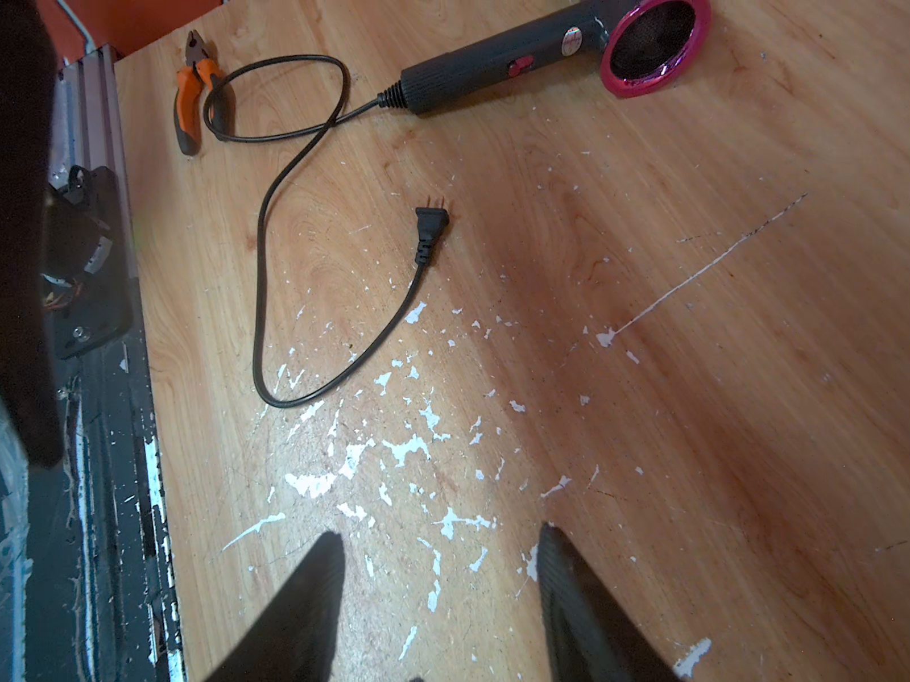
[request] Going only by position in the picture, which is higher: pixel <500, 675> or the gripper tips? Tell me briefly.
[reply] The gripper tips are higher in the picture.
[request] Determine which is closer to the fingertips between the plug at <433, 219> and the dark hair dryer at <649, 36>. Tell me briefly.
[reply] Should be the plug.
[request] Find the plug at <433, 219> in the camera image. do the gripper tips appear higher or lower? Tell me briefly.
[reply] The gripper tips are lower in the camera image.
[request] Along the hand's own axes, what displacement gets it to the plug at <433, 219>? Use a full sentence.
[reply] Go 0.010 m to the left, 0.026 m up and 0.252 m forward.
